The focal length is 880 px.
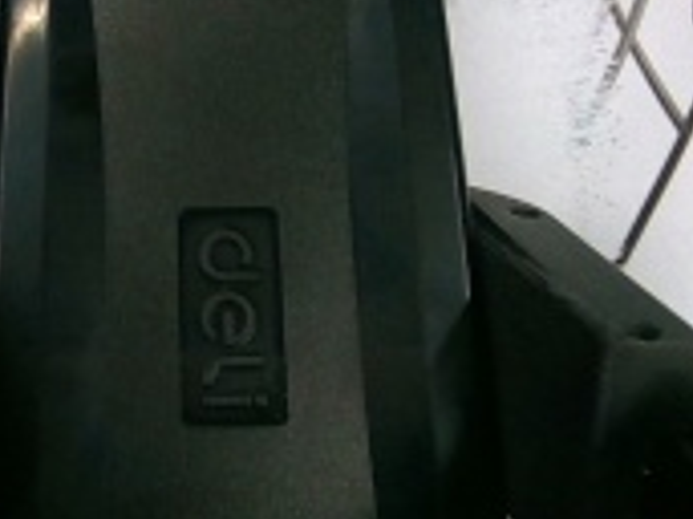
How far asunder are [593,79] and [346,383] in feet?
0.24

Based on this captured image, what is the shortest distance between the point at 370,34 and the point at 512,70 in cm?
5.0

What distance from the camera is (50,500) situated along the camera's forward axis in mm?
73

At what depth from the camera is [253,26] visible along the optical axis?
8.5cm

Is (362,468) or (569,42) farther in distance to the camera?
(569,42)

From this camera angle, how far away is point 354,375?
0.262ft

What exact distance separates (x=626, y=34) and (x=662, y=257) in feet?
0.11

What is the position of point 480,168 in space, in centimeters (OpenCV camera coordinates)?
(1.8, -1.3, 12.8)

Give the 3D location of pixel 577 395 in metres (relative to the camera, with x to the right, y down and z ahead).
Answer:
(0.017, 0.010, 0.074)

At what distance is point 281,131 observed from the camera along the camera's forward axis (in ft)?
0.27

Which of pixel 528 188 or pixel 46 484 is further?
pixel 528 188

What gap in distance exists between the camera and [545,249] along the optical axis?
8.5 centimetres

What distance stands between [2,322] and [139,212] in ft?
0.05

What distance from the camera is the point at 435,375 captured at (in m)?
0.08

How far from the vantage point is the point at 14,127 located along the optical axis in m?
0.08

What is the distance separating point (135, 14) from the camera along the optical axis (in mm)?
84

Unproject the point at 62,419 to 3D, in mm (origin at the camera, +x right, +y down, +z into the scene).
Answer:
(-24, 14, 74)

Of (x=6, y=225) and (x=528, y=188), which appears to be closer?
(x=6, y=225)

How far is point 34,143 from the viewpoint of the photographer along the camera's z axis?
7.9 centimetres
